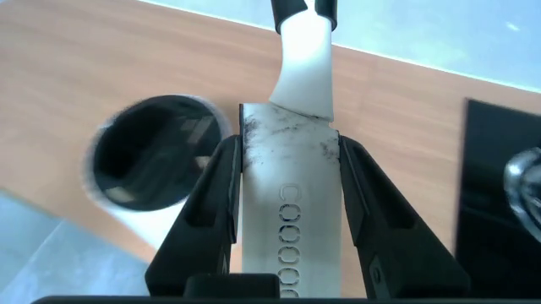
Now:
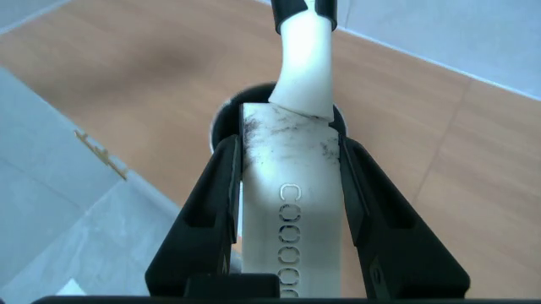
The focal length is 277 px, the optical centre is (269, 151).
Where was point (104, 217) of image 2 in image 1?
[53, 259]
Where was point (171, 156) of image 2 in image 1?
[88, 187]
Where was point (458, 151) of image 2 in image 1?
[373, 130]
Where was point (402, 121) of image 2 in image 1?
hidden
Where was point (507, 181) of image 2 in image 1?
[418, 150]
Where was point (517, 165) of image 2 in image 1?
[425, 133]
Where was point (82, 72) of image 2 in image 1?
out of view
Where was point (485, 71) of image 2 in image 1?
[390, 50]
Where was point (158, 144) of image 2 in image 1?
[73, 176]
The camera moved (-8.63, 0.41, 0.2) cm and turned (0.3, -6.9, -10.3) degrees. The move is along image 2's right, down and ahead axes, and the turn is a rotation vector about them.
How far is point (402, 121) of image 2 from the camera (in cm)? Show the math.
In image 1: hidden, so can't triangulate
Depth by eye ≈ 58.5 cm
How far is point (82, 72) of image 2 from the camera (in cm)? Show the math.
In image 1: out of view, so can't triangulate
Depth by eye ≈ 71.9 cm
